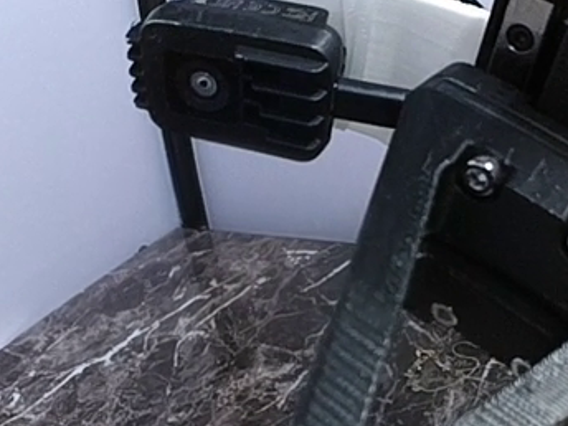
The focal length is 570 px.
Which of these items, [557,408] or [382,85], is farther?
[382,85]

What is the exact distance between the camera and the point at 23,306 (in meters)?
0.63

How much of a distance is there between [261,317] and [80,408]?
0.19m

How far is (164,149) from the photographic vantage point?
828 millimetres

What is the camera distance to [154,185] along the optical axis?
2.672 feet

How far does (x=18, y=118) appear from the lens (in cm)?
61.4

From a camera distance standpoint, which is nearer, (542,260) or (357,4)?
(542,260)

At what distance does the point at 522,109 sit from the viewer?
9.5cm

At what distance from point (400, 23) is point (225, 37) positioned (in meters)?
0.04

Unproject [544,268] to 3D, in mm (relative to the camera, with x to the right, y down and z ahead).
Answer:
(44, 9, 88)

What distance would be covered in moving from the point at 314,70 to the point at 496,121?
45mm

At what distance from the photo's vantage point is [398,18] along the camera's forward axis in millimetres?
129

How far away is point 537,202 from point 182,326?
19.54 inches

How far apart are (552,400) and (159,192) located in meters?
0.79

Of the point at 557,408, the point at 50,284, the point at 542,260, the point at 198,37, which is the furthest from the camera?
the point at 50,284

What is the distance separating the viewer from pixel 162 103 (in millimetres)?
145

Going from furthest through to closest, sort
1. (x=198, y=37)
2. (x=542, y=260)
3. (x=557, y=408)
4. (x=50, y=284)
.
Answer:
1. (x=50, y=284)
2. (x=198, y=37)
3. (x=542, y=260)
4. (x=557, y=408)

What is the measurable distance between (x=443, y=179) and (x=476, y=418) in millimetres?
40

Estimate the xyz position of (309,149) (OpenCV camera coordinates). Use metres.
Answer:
(0.006, -0.016, 0.139)

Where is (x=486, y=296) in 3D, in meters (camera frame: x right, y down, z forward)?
(0.038, 0.015, 0.100)

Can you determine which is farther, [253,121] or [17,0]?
[17,0]

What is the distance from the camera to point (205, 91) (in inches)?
5.43

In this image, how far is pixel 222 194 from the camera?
2.788ft
